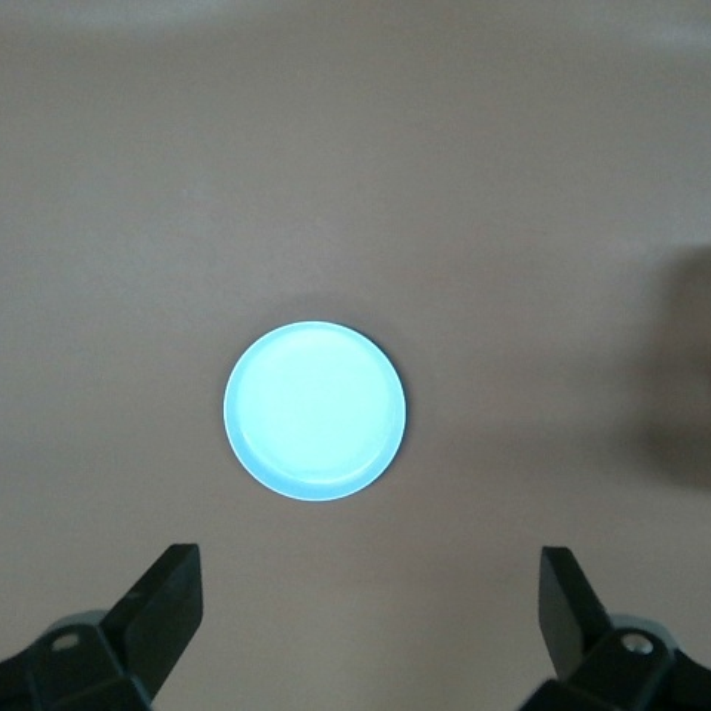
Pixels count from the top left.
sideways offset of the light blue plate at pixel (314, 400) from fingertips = Left by 9 centimetres.
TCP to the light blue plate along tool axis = 44 centimetres.
